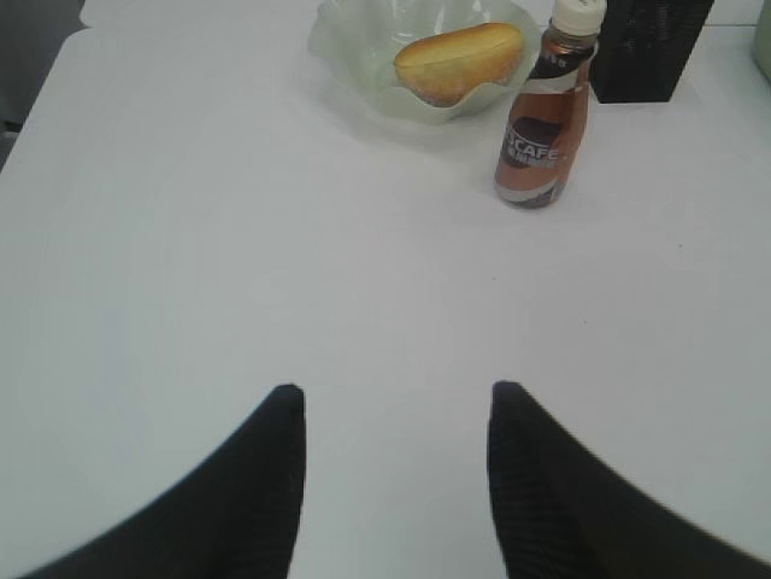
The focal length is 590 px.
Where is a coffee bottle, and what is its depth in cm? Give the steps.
Pixel: (547, 117)
Edge pixels: (521, 93), (586, 109)
Span in pixels = sqrt((586 - 521)**2 + (109 - 93)**2) = 67 px
Actual span ~ 4.8 cm
Distance = focal length * actual span / span in pixels = 590 * 4.8 / 67 = 42.3 cm
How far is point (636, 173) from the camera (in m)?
0.52
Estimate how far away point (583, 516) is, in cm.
7.3
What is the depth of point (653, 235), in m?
0.48
